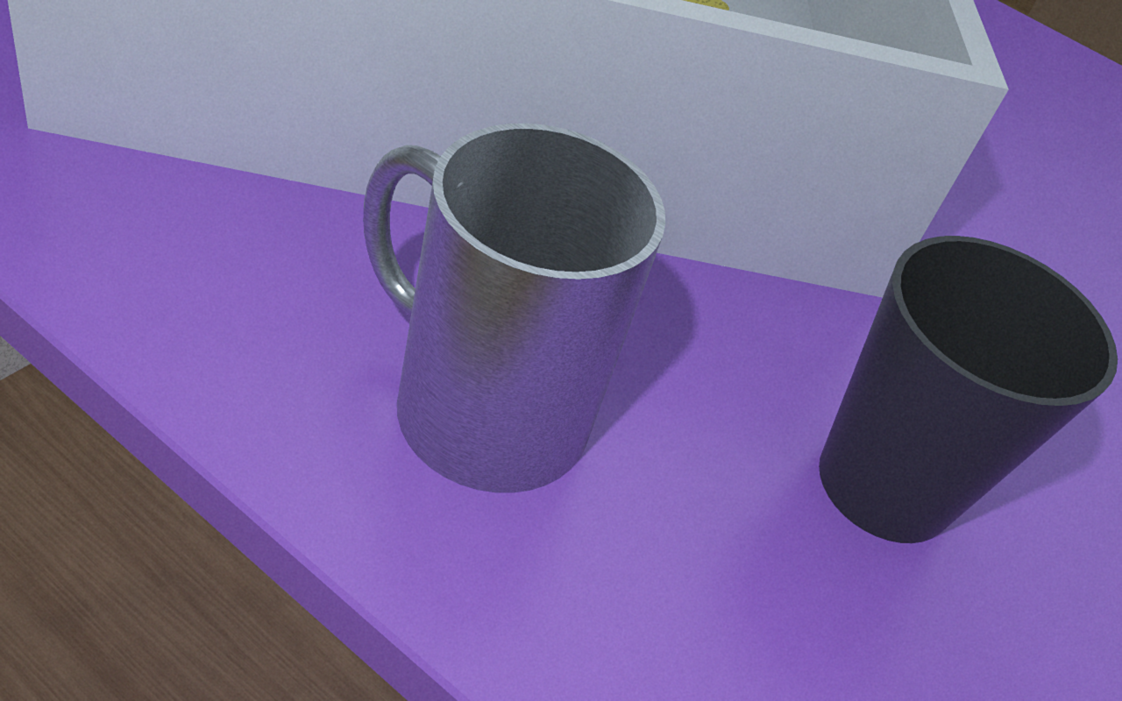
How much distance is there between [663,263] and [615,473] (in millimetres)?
129

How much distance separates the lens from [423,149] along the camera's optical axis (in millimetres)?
389

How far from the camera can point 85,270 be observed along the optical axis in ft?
1.47

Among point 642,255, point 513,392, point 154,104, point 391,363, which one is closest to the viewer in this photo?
point 642,255

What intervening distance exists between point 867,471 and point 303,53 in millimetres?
279

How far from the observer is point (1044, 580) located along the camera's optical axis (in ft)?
1.45

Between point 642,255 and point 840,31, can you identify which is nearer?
point 642,255

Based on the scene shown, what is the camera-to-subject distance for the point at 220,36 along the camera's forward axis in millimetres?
458

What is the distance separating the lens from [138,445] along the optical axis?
0.42 meters

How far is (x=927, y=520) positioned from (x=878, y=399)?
59 mm

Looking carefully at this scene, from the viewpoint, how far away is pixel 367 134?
1.603ft

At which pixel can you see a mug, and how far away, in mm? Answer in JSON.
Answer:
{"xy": [504, 320], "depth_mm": 352}

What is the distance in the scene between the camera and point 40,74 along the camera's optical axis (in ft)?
1.56

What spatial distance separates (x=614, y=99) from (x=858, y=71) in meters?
0.10

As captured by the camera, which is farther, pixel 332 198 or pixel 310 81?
pixel 332 198

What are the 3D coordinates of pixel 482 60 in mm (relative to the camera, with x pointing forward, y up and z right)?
(459, 118, -32)

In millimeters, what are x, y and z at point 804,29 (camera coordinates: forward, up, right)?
(454, 129, 98)

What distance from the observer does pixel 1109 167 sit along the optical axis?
0.67 meters
